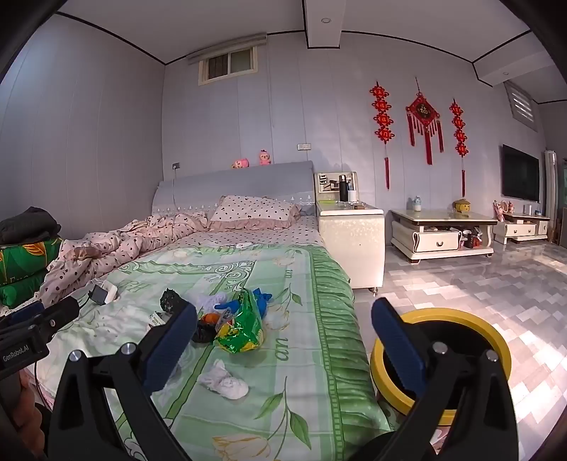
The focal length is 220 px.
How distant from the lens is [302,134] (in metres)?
2.342

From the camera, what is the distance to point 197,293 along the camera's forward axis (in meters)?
0.648

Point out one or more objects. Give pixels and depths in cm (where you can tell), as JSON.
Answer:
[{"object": "yellow bin", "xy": [467, 335]}, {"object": "low cabinet", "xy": [443, 234], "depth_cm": 176.2}, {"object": "snack bag", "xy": [241, 328], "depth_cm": 34.1}, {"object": "white nightstand", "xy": [349, 241], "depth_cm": 141.3}]

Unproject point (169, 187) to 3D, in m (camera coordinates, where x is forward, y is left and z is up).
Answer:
(2.457, 1.450, 0.699)

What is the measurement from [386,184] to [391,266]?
1.035 metres

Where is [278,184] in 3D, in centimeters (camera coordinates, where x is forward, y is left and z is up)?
(221.3, 5.2, 59.3)

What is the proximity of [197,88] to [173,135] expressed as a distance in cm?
75.4

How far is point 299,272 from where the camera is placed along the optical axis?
69.8cm

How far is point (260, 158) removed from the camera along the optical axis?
7.932 feet

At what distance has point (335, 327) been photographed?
0.424 metres

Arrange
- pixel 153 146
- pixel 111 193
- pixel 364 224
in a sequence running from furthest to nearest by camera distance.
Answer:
pixel 153 146 → pixel 111 193 → pixel 364 224

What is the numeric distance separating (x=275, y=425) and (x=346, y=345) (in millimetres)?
210

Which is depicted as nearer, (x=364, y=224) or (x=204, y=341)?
(x=204, y=341)

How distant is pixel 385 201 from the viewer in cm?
241.2

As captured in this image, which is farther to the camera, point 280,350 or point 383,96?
point 383,96

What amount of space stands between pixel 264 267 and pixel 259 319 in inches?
16.05

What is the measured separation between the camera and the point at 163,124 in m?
2.466

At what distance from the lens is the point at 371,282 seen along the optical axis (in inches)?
57.71
